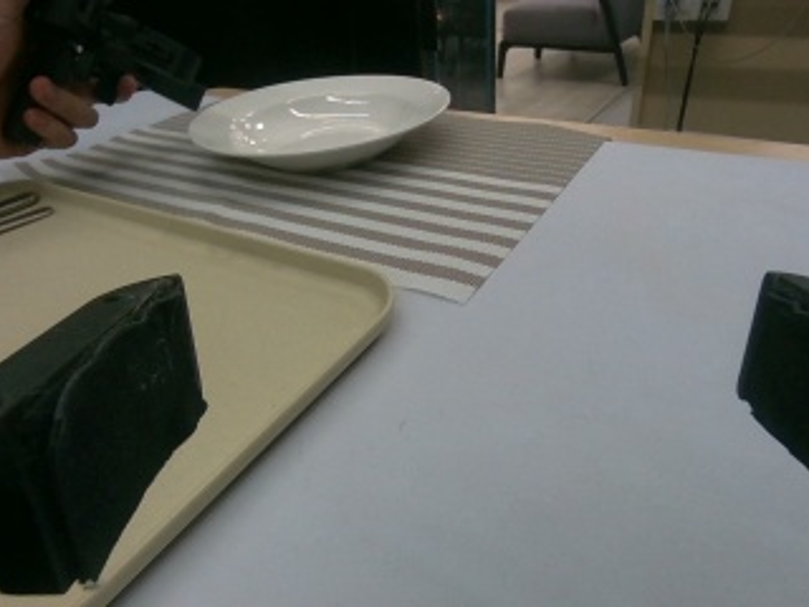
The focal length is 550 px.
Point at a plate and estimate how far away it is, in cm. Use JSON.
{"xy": [319, 122], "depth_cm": 50.8}
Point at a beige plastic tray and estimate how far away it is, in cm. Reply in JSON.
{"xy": [289, 307], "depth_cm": 27.6}
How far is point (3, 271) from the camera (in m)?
0.33
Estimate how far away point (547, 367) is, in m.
0.23
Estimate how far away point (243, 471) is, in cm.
19.9
